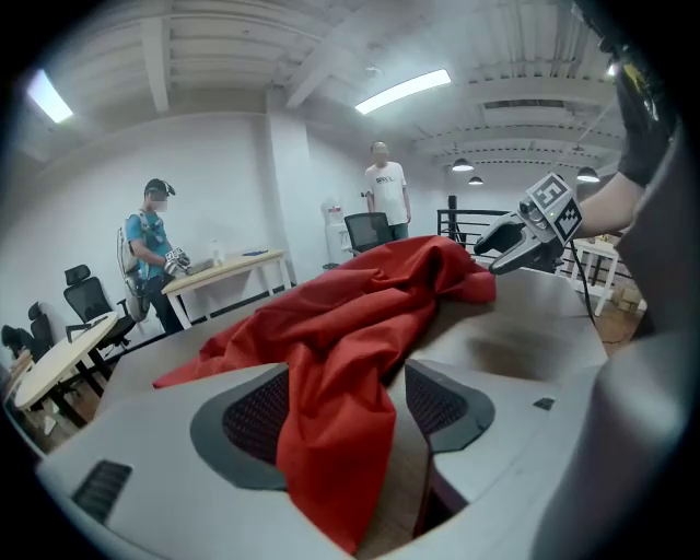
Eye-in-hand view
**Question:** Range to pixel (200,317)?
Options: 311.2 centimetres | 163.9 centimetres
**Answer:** 163.9 centimetres

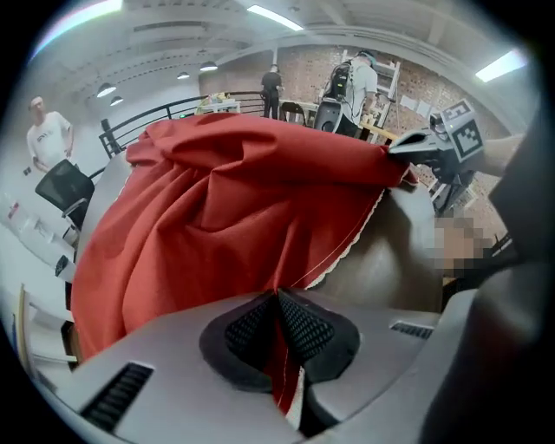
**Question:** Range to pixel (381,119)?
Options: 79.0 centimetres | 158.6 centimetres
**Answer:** 158.6 centimetres

